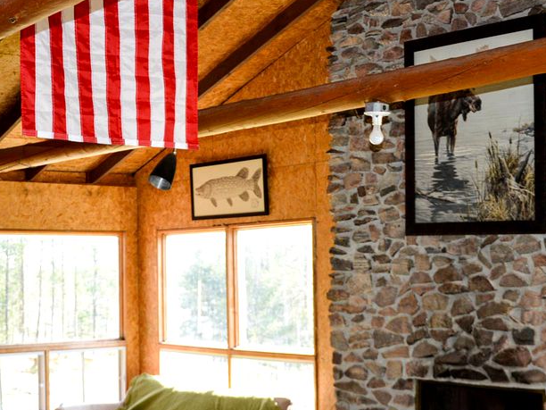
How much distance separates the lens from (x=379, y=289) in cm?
716

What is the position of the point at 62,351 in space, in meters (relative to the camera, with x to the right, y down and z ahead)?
(-2.23, 1.55, 9.68)

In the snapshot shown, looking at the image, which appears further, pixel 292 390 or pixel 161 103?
pixel 292 390

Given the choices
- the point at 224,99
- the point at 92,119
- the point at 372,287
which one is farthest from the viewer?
the point at 224,99

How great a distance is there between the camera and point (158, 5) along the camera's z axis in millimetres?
4728

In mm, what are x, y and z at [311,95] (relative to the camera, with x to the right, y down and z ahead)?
(235, -672, 5755)

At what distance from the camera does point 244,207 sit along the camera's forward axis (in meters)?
8.75

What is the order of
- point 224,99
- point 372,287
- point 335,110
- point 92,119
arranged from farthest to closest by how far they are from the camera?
point 224,99 → point 372,287 → point 335,110 → point 92,119

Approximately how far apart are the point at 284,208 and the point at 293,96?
2.66m

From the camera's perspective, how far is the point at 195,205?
9.33 meters

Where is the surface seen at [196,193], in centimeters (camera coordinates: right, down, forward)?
(-77, -11, 932)

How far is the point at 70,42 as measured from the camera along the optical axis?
4421mm

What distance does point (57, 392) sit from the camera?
9.65m

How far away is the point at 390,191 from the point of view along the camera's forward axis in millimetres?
7137

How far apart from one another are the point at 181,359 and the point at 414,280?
11.5 feet

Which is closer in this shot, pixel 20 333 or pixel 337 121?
pixel 337 121

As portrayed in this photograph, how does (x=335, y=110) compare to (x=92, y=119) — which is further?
(x=335, y=110)

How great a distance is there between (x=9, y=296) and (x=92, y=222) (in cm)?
121

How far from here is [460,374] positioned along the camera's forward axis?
6546 mm

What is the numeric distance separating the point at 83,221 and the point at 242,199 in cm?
211

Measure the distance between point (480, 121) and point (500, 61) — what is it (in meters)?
1.84

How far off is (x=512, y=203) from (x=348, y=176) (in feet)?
4.98

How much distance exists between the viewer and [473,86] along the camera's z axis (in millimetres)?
4983
